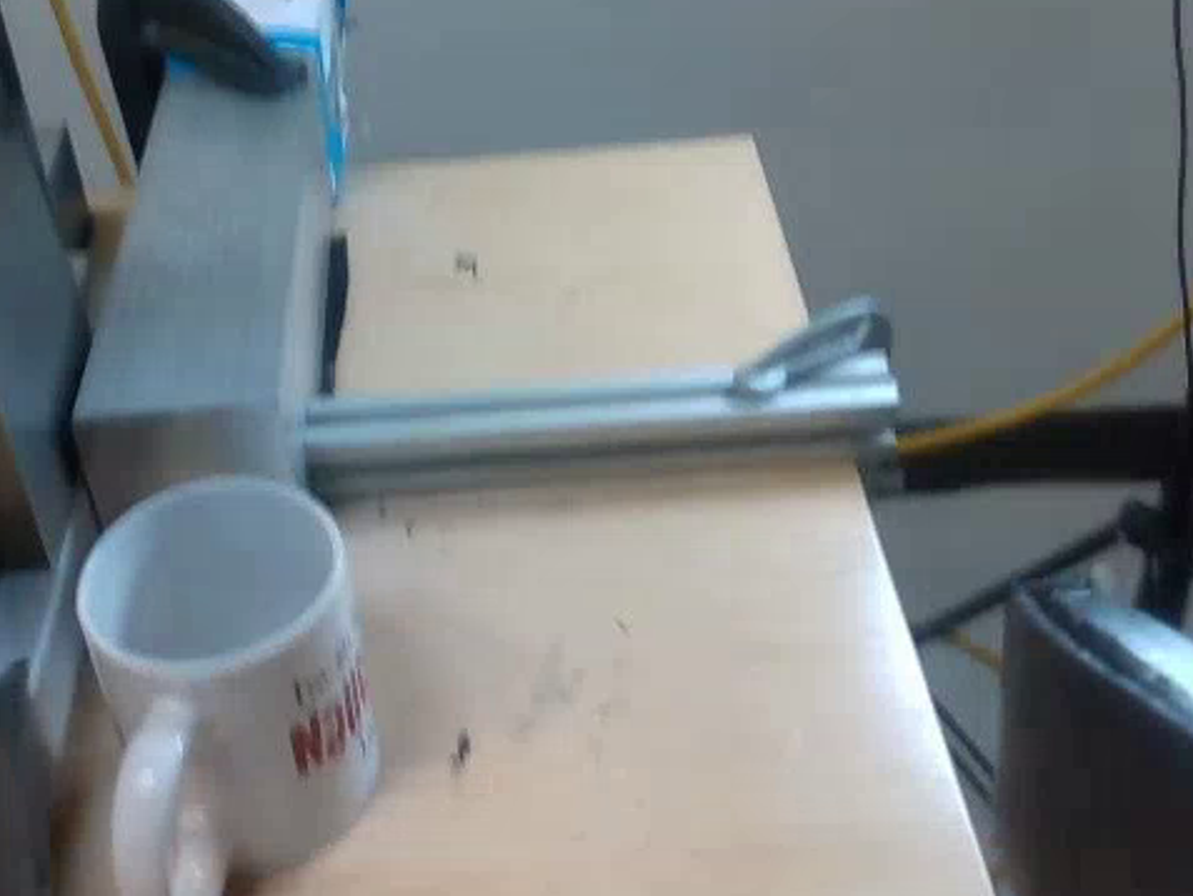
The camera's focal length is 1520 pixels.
(1) To tow the mug toward the nearer side edge of the picture, do you pull it right?
Solution: no
(2) In an unaltered print of this photo, which half, right or left, should you tell a friend to check for the mug?
Solution: left
(3) Moving your eyes downward from the top of the picture, which do you hit first: the handle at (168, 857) or the mug?
Solution: the mug
